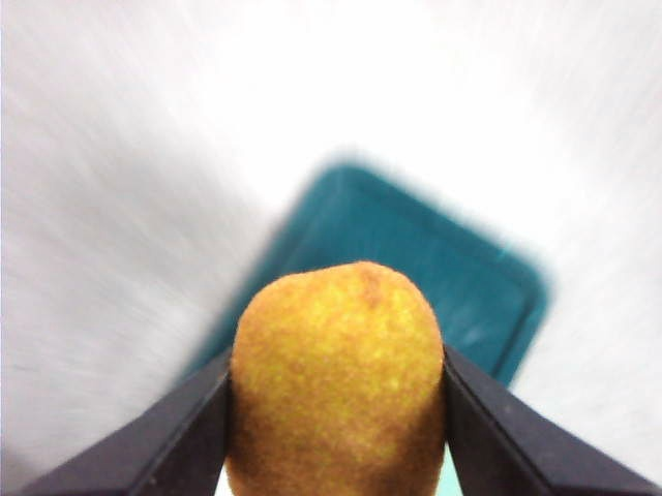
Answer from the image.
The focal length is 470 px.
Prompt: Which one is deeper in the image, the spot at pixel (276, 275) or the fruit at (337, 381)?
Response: The spot at pixel (276, 275).

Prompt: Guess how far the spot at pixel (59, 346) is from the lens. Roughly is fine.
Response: 28 cm.

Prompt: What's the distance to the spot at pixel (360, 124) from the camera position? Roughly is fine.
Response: 33 cm.

